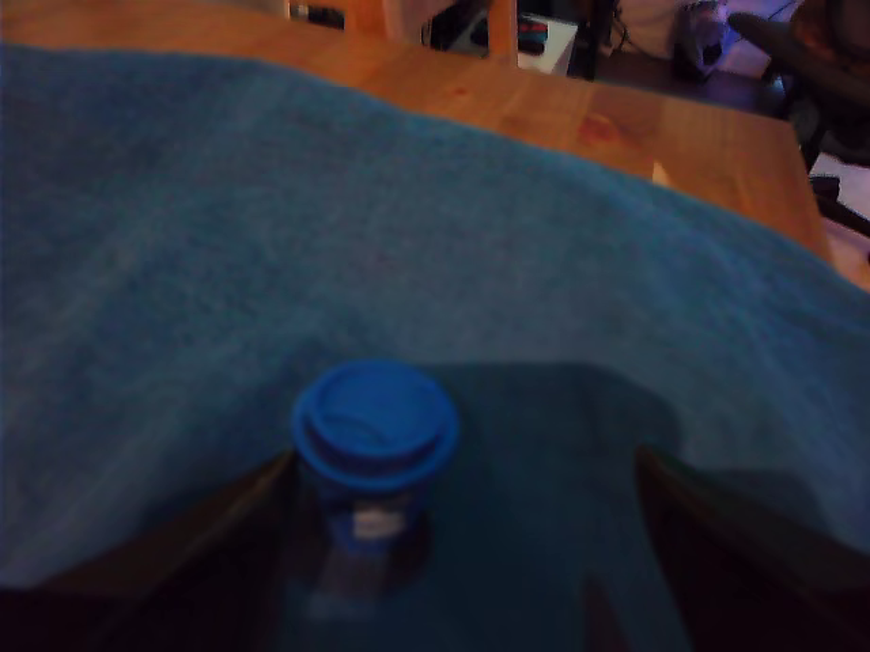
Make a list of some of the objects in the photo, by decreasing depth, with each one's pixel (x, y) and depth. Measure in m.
- black office chair: [840, 98], 1.257 m
- blue cloth: [189, 243], 0.218 m

